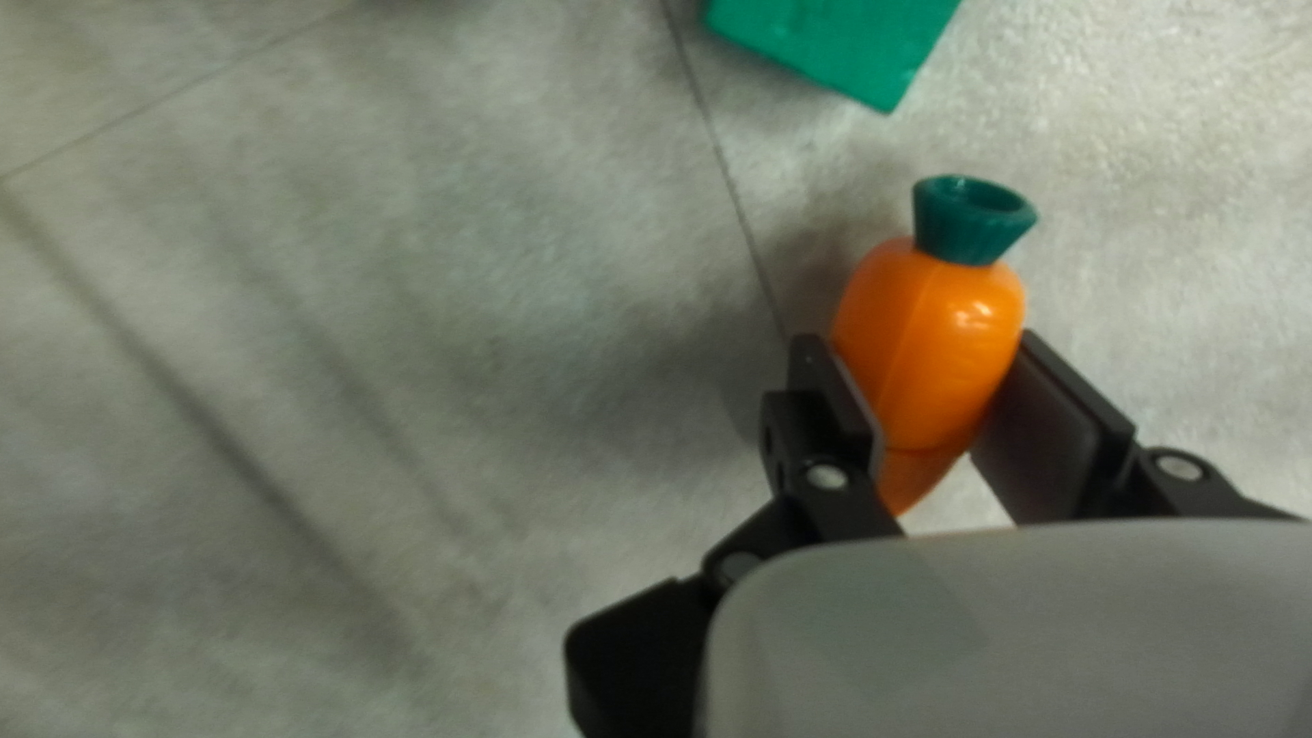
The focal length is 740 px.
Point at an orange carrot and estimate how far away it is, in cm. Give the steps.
Pixel: (929, 334)
Opposite edges: (843, 296), (1002, 377)
Apparent size = √((1002 - 843)² + (377 - 296)²) = 178 px
True size ≈ 3.3 cm
Depth = focal length · true size / apparent size = 740 · 3.3 / 178 = 13.7 cm
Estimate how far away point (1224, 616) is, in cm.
7.2
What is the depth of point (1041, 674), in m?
0.067
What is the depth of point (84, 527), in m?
0.225
